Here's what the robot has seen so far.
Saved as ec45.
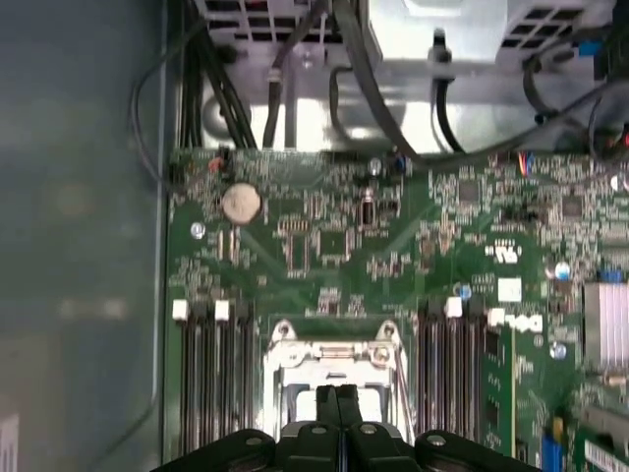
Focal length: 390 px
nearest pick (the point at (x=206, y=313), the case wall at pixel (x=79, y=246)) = the case wall at pixel (x=79, y=246)
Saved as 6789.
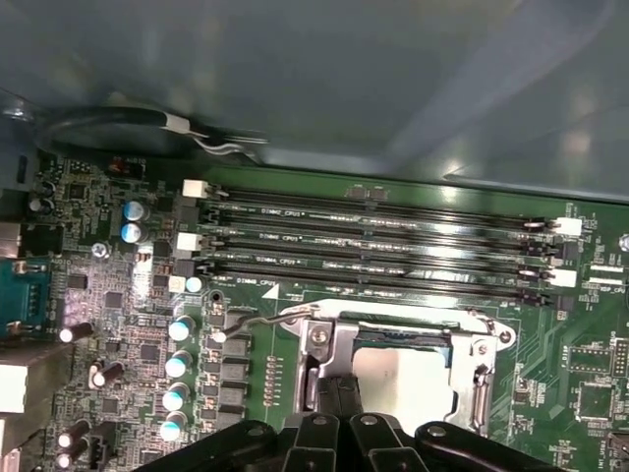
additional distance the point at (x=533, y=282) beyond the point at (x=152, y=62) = 8.3 cm
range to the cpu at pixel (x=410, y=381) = 16.3 cm
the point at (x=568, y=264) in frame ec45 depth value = 21.3 cm
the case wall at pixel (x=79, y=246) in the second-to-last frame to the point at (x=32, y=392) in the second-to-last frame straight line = 4.7 cm
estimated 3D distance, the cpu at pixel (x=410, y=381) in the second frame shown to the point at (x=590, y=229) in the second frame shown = 10.6 cm
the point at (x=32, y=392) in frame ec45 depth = 10.9 cm
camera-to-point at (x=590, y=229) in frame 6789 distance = 17.3 cm
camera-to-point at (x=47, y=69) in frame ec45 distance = 11.6 cm
